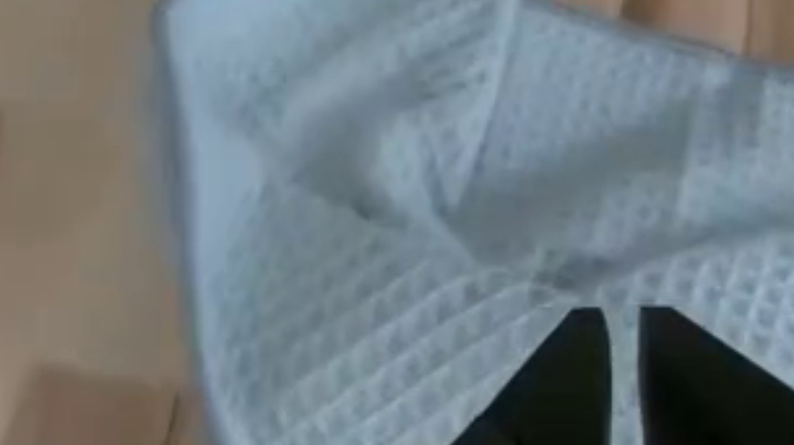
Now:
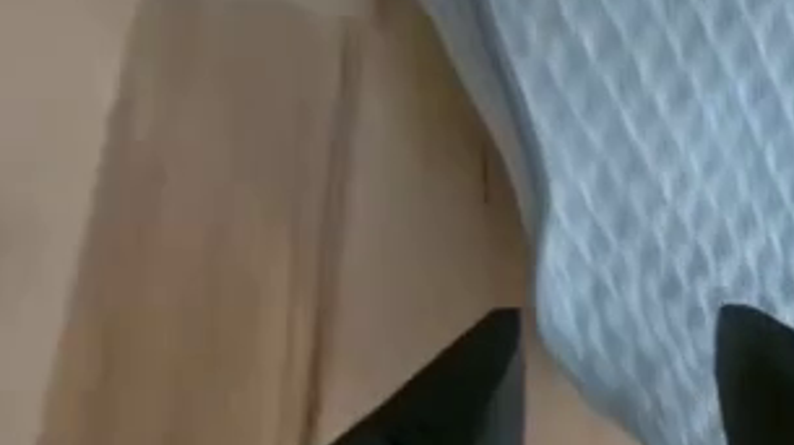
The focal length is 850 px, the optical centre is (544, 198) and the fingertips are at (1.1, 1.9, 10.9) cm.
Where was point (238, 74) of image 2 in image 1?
[88, 436]
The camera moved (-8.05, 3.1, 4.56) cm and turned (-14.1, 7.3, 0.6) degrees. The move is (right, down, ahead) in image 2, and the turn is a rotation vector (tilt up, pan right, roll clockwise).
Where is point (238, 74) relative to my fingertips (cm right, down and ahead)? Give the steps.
Match in image 1: (88, 436)
Lens distortion: small
With the camera's turn undone = (88, 436) rotated by (14.1, -7.3, -0.6) degrees = (-39, 236)
Disparity in x = -39 - 238 = -277 px
Pixels from centre = -39 - 544 = -583 px
Depth = (focal length · move right - pixels from centre · move ahead) / disparity = (850 · (-8.05) - (-583) · 4.56) / (-277) = (-6842.5 - (-2658.48)) / (-277) = -4184.02 / (-277) = 15.1 cm
Right of the camera = (x - centre x) · depth / focal length = (238 - 544) · 15.1 / 850 = -5.4 cm
Down from the camera = (y - centre y) · depth / focal length = (74 - 198) · 15.1 / 850 = -2.2 cm
From the fingertips = (right, down, depth) - fingertips = (-5.4, -2.2, 15.1) - (1.1, 1.9, 10.9) = (-6.5, -4.1, 4.2) cm
Would closing now pinch that exact spot? no
